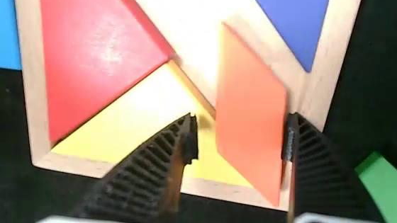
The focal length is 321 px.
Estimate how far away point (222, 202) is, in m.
0.151
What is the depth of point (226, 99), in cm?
12.8
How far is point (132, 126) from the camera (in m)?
0.136
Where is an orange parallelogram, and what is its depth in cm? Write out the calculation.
Position in the image: (251, 116)
Endpoints: (215, 112), (286, 117)
Apparent span = √((286 - 215)² + (117 - 112)²) = 71 px
Actual span ≈ 2.8 cm
Distance = focal length · actual span / apparent span = 321 · 2.8 / 71 = 12.7 cm
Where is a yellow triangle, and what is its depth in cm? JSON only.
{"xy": [136, 133], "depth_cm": 13.7}
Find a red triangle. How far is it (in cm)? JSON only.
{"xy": [93, 44], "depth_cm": 12.2}
